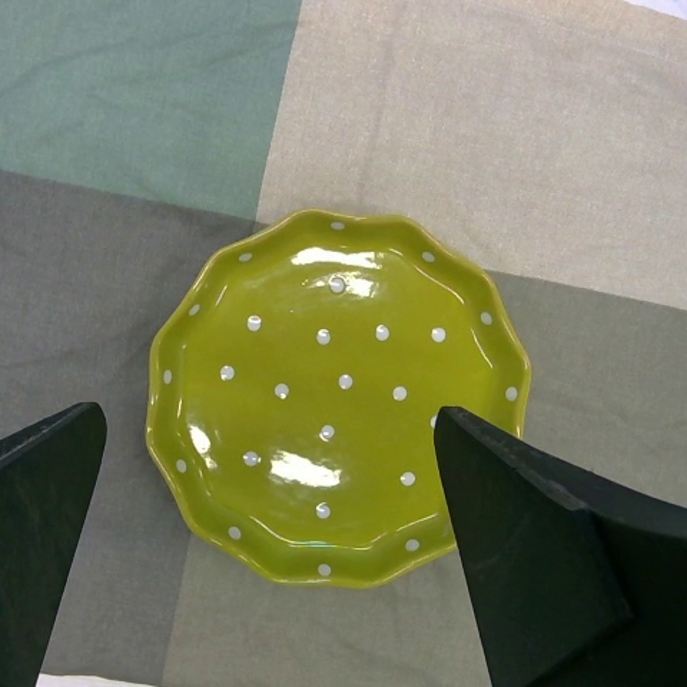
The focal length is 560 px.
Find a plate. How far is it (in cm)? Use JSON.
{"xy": [311, 357], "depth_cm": 29.0}
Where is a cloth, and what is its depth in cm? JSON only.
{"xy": [49, 161], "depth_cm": 27.7}
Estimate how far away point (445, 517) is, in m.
0.299
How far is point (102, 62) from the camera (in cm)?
27.5
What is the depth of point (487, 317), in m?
0.286
